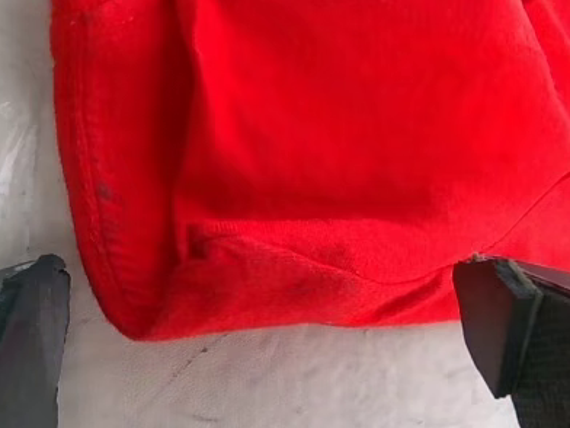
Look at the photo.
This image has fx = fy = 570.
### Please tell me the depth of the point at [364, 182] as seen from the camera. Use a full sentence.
The distance from the camera to the point at [364, 182] is 5.0 inches.

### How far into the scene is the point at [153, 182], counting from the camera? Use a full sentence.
From the lens, the point at [153, 182] is about 4.1 inches away.

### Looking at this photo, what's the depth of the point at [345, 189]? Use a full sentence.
The distance between the lens and the point at [345, 189] is 4.9 inches.

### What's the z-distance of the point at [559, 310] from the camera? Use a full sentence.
In this image, the depth of the point at [559, 310] is roughly 3.2 inches.

